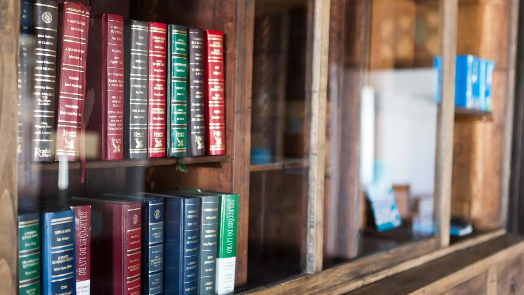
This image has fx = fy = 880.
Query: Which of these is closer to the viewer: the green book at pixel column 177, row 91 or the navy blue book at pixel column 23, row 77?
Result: navy blue book
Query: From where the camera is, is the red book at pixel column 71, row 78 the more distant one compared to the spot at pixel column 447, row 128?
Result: no
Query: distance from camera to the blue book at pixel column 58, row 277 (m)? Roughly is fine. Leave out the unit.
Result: 1.2
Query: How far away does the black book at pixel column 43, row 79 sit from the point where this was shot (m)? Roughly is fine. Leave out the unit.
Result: 1.1
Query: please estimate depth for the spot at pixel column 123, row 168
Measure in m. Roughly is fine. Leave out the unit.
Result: 1.3
